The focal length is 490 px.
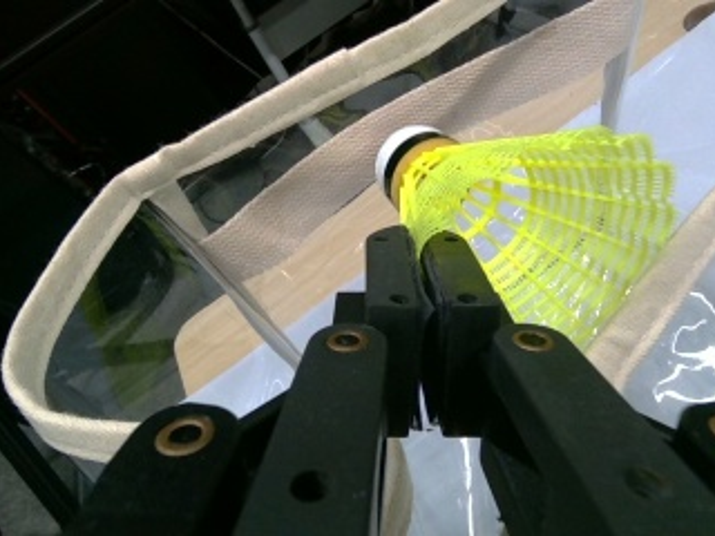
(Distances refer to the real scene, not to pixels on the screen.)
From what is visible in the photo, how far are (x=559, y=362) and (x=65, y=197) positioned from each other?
1578 mm

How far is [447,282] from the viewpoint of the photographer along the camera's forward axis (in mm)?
90

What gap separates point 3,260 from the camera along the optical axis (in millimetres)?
1318

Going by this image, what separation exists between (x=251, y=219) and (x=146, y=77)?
1.57 m

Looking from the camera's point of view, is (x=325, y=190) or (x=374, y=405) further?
(x=325, y=190)

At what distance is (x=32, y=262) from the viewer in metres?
1.37

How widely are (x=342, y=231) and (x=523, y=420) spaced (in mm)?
361

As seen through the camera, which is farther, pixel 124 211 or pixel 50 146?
pixel 50 146

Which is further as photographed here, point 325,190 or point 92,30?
point 92,30

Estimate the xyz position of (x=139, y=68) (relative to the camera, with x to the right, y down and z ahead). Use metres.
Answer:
(-0.656, -0.605, 1.490)

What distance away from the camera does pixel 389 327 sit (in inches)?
3.31

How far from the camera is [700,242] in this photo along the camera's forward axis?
100 mm

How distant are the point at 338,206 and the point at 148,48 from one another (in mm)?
1514

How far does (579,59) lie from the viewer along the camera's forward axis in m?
0.18

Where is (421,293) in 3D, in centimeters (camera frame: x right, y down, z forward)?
(1.2, 0.5, 9.2)

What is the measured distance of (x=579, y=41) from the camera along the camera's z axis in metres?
0.17

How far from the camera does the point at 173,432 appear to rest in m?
0.06

